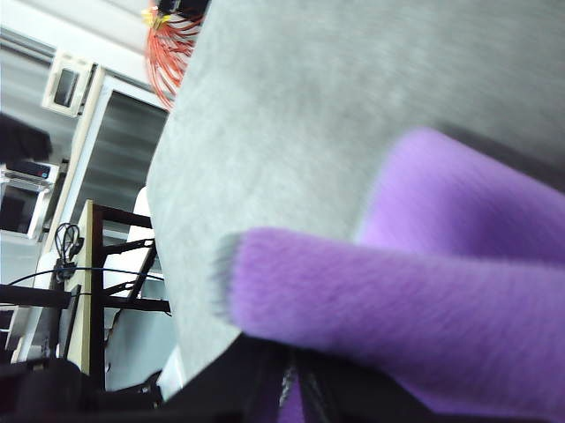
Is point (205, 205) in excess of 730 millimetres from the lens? No
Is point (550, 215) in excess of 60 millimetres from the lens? Yes
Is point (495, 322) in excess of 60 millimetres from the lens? Yes
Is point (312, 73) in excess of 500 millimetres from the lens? No
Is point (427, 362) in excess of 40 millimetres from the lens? Yes
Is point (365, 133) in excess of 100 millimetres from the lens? Yes
